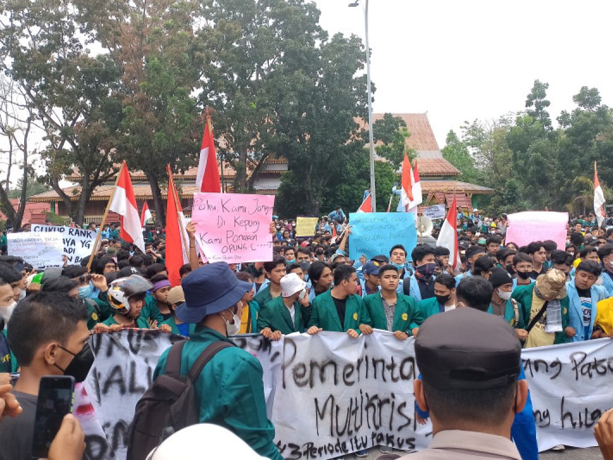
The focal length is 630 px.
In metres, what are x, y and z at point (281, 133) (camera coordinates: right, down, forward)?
(-1.25, -4.87, 32.16)

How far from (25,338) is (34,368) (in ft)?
0.44

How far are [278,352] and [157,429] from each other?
278 cm

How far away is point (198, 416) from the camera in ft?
8.73

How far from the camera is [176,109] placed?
26.8 meters

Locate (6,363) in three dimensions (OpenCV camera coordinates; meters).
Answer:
(-1.94, 0.86, 4.14)

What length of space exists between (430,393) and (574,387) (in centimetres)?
467

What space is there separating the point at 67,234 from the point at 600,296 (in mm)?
7165

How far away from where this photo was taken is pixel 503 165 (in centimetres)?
5103

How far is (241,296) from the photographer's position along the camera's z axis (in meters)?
2.92

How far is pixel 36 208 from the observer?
5219cm

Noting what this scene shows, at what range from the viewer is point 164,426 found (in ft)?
8.57

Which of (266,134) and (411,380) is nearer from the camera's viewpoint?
(411,380)

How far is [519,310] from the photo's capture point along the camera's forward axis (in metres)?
5.74

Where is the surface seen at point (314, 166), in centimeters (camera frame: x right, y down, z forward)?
(45, -353, 3531)

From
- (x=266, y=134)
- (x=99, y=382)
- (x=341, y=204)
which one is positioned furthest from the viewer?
(x=341, y=204)

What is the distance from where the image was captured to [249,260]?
684cm

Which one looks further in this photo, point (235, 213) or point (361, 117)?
point (361, 117)

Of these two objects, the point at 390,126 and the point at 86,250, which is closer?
the point at 86,250

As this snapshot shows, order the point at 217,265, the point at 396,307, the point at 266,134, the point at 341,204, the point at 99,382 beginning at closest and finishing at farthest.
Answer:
the point at 217,265 < the point at 99,382 < the point at 396,307 < the point at 266,134 < the point at 341,204

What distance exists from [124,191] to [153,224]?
2908cm

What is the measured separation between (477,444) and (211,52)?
28411mm

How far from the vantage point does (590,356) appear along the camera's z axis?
5.67 meters
